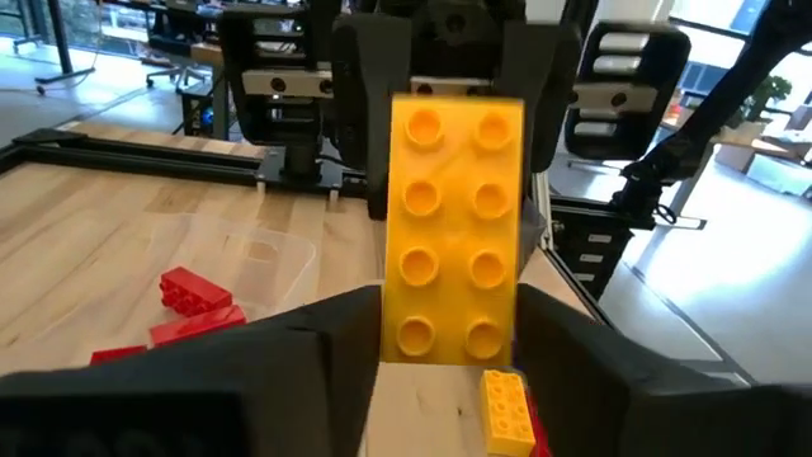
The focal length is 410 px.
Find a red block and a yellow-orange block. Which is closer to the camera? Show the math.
Red block: pixel (196, 296), depth ≈ 34.4 cm
Yellow-orange block: pixel (454, 154), depth ≈ 10.1 cm
Depths: 10.1 < 34.4
Closer to the camera: yellow-orange block
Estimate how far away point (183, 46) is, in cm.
338.6
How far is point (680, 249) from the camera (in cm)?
309.7
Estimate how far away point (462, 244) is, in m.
0.101
